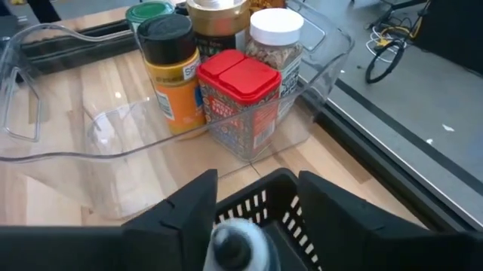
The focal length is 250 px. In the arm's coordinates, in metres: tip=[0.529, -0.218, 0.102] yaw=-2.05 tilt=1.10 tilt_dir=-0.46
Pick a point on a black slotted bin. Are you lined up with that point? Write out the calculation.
Black slotted bin: at (260, 204)
Spot straight below the gripper: (258, 254)
Gap right in the image ~ 0.002 m
Gap up in the image ~ 0.026 m
Image right, in the arm's axes = (cos(yaw), sin(yaw)) = (cos(-2.05), sin(-2.05)) = (-0.461, -0.887)
Image up, in the arm's axes = (-sin(yaw), cos(yaw)) = (0.887, -0.461)
Move = gap right * image right + gap up * image up = 0.002 * (-0.461, -0.887) + 0.026 * (0.887, -0.461) = (0.022, -0.014) m
Goal = tip + move = (0.529, -0.218) + (0.022, -0.014) = (0.551, -0.232) m
Length of the move = sqrt(0.022**2 + (-0.014)**2) = 0.026 m
Lined up (within 0.02 m)? 0.026 >= 0.02, so no
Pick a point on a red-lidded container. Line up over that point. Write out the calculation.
Red-lidded container: at (241, 98)
Spot straight below the gripper: (258, 254)
Gap right in the image ~ -0.010 m
Gap up in the image ~ 0.087 m
Image right, in the arm's axes = (cos(yaw), sin(yaw)) = (cos(-2.05), sin(-2.05)) = (-0.461, -0.887)
Image up, in the arm's axes = (-sin(yaw), cos(yaw)) = (0.887, -0.461)
Move = gap right * image right + gap up * image up = -0.010 * (-0.461, -0.887) + 0.087 * (0.887, -0.461) = (0.082, -0.031) m
Goal = tip + move = (0.529, -0.218) + (0.082, -0.031) = (0.611, -0.249) m
Length of the move = sqrt(0.082**2 + (-0.031)**2) = 0.088 m
Already lined up (within 0.02 m)? 0.088 >= 0.02, so no
